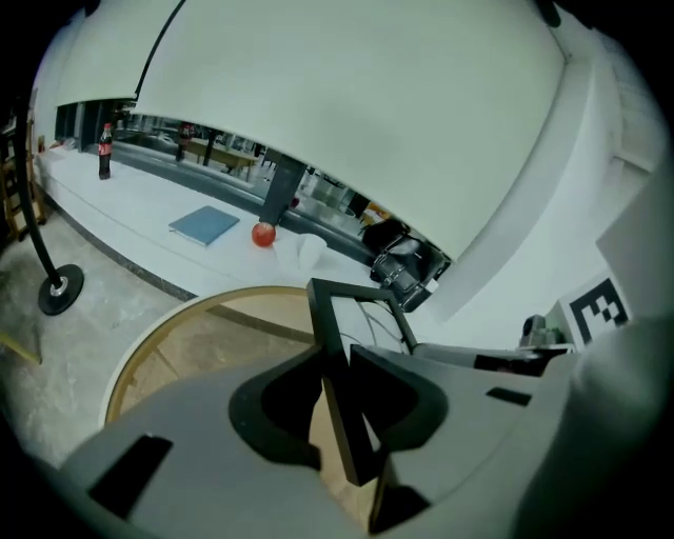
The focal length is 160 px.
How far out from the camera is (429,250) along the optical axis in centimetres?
65.4

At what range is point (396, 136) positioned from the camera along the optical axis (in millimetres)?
417

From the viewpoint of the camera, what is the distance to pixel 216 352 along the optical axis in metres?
0.177

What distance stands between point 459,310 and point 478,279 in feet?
0.572

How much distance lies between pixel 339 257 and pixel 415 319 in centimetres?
46.1

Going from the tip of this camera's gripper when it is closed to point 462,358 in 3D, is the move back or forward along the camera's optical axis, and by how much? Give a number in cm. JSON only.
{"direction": "back", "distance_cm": 1.8}

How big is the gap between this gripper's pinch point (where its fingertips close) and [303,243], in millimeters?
443

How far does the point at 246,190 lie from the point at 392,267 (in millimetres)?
777

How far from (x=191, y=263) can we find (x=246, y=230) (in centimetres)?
25.3

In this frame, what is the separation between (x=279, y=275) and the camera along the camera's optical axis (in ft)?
1.525

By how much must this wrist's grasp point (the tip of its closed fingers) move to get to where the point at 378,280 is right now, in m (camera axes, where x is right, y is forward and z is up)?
(0.190, 0.620, -0.005)

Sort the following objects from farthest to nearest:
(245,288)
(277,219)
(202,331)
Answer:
(277,219) > (245,288) > (202,331)

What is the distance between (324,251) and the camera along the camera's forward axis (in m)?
0.715

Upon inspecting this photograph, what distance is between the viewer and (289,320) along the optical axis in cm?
33.0

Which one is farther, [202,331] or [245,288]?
[245,288]

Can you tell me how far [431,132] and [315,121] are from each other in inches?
15.44

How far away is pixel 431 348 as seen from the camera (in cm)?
11.9

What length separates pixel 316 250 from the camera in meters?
0.526

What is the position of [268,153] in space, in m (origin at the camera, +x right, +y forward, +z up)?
(-1.705, 3.283, 2.878)

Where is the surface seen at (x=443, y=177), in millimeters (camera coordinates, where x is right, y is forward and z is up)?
(412, 493, 349)

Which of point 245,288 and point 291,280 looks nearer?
point 245,288

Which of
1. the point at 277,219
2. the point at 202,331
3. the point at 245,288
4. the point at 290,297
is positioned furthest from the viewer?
the point at 277,219

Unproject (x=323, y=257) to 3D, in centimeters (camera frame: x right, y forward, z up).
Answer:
(-5.4, 67.3, 4.6)

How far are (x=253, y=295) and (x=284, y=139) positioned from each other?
478 millimetres

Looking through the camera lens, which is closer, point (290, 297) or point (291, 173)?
point (290, 297)

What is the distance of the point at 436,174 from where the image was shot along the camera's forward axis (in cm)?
48.8

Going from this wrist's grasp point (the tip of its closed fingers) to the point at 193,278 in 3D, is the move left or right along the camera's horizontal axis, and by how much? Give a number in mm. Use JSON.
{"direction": "left", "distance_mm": 350}
